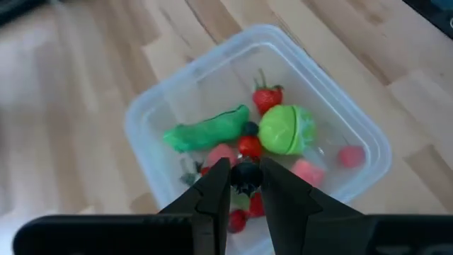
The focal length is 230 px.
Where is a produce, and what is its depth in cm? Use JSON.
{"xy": [287, 129], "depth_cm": 20.7}
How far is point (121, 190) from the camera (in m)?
0.261
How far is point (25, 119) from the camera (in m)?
0.324
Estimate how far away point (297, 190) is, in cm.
7.1
